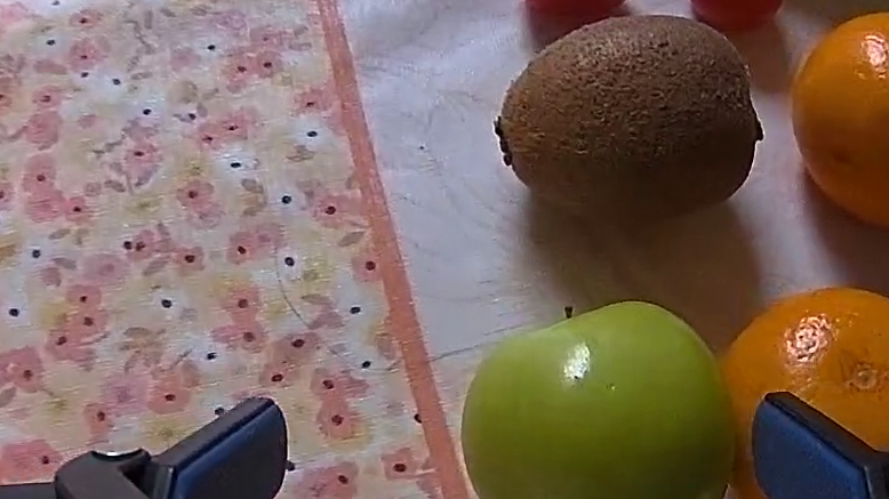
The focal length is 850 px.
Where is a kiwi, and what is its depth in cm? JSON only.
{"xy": [633, 117], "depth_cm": 19.0}
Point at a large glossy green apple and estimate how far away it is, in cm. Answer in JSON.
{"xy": [594, 420], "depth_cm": 15.1}
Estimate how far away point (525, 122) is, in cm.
19.7
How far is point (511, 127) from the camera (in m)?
0.200
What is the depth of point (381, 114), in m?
0.220
